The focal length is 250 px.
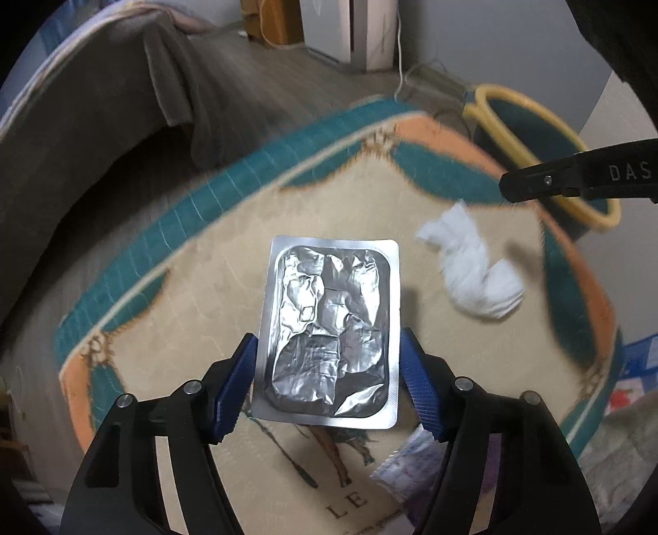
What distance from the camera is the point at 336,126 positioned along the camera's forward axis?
8.41 inches

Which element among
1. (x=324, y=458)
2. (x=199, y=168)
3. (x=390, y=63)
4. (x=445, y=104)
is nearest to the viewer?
(x=324, y=458)

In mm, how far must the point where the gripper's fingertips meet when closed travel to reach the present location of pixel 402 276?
70

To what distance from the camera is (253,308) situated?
16.4cm

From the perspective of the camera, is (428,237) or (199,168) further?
(199,168)

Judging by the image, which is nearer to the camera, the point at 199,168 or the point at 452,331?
the point at 452,331

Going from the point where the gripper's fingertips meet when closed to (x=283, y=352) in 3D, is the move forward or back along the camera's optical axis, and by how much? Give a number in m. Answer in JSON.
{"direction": "back", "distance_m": 0.022}

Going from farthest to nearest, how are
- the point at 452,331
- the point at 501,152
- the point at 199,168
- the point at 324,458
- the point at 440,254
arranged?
the point at 199,168 → the point at 501,152 → the point at 440,254 → the point at 452,331 → the point at 324,458

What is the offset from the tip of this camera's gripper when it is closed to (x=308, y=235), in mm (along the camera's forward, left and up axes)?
(51, 15, 61)

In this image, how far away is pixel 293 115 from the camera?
618 mm

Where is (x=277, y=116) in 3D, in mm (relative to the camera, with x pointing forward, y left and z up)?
(621, 150, 447)

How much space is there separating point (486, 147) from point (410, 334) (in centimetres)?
24.3

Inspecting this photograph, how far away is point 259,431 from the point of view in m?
0.133

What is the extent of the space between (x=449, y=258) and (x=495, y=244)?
0.046m

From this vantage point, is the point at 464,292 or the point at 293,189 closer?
the point at 464,292

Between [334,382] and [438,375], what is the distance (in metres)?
0.045

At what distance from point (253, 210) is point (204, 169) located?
0.489 m

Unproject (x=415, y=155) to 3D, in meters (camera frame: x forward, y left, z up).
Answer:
(0.204, -0.078, 0.106)

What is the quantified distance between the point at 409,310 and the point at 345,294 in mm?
62

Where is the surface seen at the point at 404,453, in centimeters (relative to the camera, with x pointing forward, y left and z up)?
(12.0, -4.5, -10.9)

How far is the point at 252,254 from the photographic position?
0.177 m

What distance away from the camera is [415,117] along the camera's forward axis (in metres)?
0.227

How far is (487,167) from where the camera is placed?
0.197 m

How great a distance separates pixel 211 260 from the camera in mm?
176

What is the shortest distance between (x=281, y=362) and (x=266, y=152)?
0.590 feet

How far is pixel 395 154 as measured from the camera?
0.205 meters

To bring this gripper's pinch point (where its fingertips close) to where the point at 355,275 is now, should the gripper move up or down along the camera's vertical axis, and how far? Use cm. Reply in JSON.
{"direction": "up", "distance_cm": 3.3}
